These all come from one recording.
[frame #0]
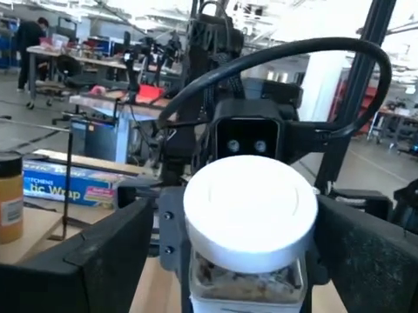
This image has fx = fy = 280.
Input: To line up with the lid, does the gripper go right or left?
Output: Left.
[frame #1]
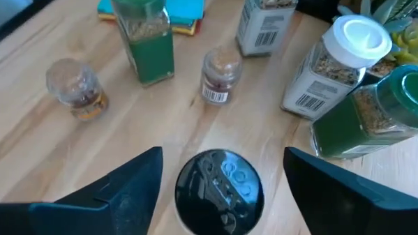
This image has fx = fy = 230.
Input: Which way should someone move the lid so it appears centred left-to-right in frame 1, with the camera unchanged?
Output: Left.
